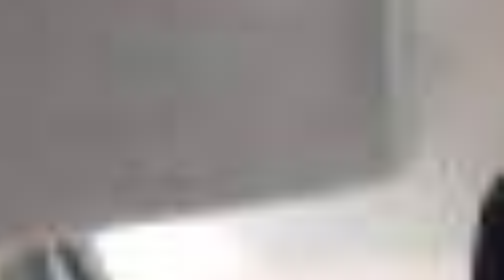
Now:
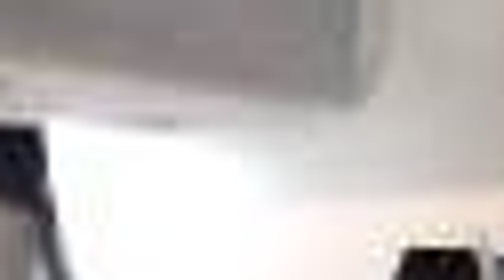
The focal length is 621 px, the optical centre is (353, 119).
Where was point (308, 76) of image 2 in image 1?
[347, 172]
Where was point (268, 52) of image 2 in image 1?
[313, 162]
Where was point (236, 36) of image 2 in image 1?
[285, 156]
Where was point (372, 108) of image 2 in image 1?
[401, 185]
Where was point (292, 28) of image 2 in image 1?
[330, 134]
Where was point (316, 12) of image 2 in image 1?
[349, 113]
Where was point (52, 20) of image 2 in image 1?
[134, 194]
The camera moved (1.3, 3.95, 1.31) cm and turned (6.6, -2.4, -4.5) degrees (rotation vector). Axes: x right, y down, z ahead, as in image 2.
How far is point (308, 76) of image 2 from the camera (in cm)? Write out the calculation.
Match in image 1: (347, 172)
Lens distortion: small
Corrected for the turn = (347, 172) rotated by (-6.6, 2.4, 4.5) degrees = (366, 245)
Parallax in y = 245 − 76 = 169 px
Pixels from centre = 245 − 119 = 126 px
Depth = (focal length × move down − pixels from centre × move ahead) ÷ parallax = (621 × 3.95 − 126 × 1.31) ÷ 169 = (2452.95 − 165.06) ÷ 169 = 2287.89 ÷ 169 = 13.5 cm
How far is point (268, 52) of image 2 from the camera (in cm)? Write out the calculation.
Match in image 1: (313, 162)
Lens distortion: small
Corrected for the turn = (313, 162) rotated by (-6.6, 2.4, 4.5) degrees = (333, 232)
Parallax in y = 232 − 52 = 180 px
Pixels from centre = 232 − 119 = 113 px
Depth = (focal length × move down − pixels from centre × move ahead) ÷ parallax = (621 × 3.95 − 113 × 1.31) ÷ 180 = (2452.95 − 148.03) ÷ 180 = 2304.92 ÷ 180 = 12.8 cm
